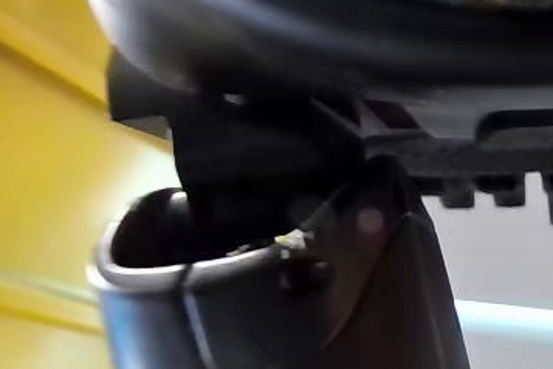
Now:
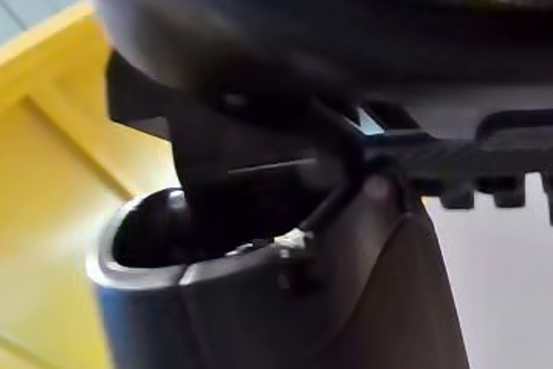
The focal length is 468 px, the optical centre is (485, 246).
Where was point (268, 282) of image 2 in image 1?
on the gripper
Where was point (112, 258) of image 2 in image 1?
on the gripper
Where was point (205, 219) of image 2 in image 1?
on the gripper
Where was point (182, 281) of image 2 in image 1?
on the gripper
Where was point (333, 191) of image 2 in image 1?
on the gripper
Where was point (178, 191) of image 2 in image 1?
on the gripper
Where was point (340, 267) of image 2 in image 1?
on the gripper
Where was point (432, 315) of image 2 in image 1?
on the gripper
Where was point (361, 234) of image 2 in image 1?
on the gripper
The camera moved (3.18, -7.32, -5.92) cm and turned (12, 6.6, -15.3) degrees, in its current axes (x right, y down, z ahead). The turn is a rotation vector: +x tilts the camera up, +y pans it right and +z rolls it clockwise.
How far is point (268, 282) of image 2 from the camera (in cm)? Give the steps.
In image 1: it moves with the camera, so can't triangulate
Depth by eye ≈ 5.4 cm
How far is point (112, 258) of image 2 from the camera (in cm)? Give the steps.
In image 1: it moves with the camera, so can't triangulate
Depth by eye ≈ 6.0 cm
